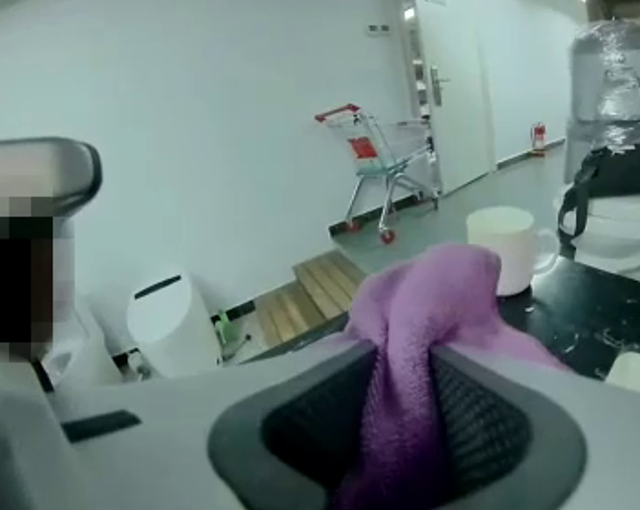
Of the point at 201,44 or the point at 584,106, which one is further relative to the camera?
the point at 201,44

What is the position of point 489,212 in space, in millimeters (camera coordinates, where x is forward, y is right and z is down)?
(300, 212, -50)

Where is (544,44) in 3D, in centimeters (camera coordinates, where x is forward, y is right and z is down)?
(210.9, 275.2, -272.8)

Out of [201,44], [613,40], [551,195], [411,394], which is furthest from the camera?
[551,195]

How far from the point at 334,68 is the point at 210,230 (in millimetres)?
1378

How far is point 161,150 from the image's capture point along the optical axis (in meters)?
1.57

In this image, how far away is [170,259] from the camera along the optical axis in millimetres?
1797

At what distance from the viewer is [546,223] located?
4.415 ft

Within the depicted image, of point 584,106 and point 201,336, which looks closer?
point 584,106

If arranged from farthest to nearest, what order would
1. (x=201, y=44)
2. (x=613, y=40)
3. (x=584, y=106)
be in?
1. (x=201, y=44)
2. (x=584, y=106)
3. (x=613, y=40)

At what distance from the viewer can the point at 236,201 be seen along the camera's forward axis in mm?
1812

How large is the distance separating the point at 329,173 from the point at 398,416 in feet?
6.39

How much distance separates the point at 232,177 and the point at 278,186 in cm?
29.9

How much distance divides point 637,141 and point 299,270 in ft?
6.66

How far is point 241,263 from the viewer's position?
77.13 inches

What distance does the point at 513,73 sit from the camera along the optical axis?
6.918 feet

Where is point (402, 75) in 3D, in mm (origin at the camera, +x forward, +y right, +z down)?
(1832, 584, -1426)

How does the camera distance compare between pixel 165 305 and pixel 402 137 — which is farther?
pixel 402 137

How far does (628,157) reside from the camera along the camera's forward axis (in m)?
0.46

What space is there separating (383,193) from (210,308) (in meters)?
1.53

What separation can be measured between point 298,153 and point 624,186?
1.79 meters

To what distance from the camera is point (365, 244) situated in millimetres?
1853

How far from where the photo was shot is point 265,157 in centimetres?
177.7
